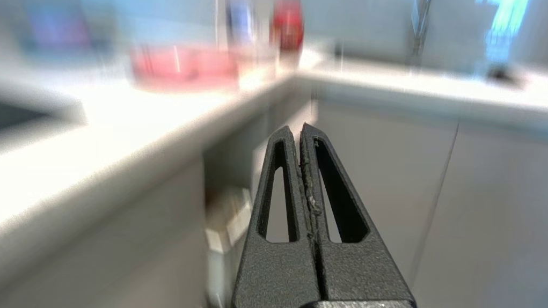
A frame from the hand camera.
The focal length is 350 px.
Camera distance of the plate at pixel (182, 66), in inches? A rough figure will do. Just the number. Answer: 23
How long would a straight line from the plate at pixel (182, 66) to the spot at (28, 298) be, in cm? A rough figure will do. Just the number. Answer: 41
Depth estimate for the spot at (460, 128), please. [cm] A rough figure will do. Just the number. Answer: 72
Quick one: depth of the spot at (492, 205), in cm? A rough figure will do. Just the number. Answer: 76
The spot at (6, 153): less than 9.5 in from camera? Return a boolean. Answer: False
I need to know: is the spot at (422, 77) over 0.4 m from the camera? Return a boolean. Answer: True
